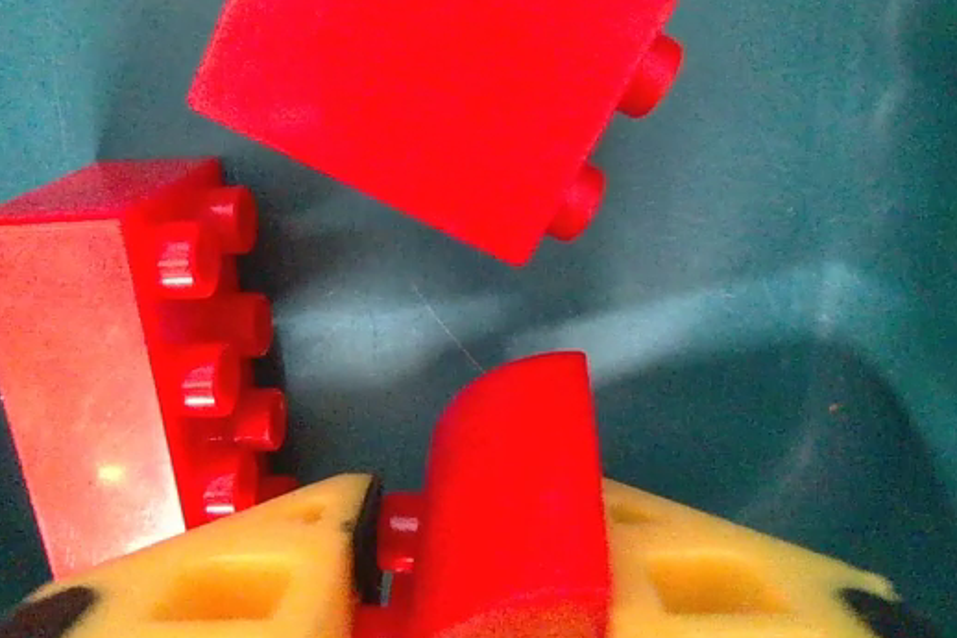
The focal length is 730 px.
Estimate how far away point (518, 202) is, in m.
0.076
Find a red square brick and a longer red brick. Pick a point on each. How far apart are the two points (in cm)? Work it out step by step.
Red square brick: pixel (431, 89), depth ~ 7.1 cm
Longer red brick: pixel (78, 359), depth ~ 8.2 cm
Gap in the image plane ~ 5.0 cm
Depth gap = 8.2 - 7.1 = 1.1 cm
Distance = sqrt(gap in the image plane**2 + depth gap**2) = sqrt(5.0**2 + 1.1**2) = 5.1 cm
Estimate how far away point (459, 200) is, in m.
0.075
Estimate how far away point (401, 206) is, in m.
0.076
